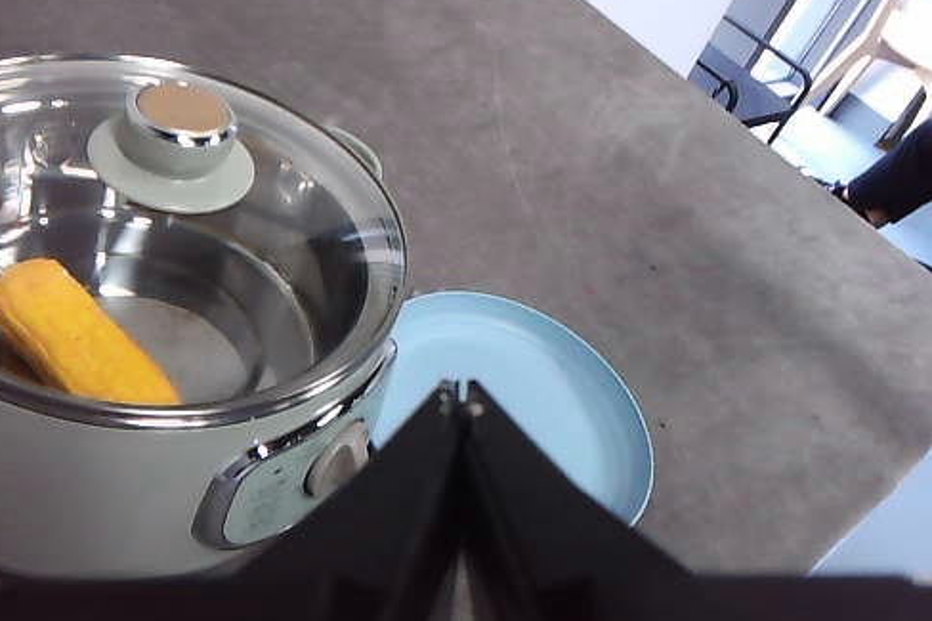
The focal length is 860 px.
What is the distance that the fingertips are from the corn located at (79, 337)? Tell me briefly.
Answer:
About 312 mm.
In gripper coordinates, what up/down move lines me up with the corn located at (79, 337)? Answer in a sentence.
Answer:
Shift 110 mm down.
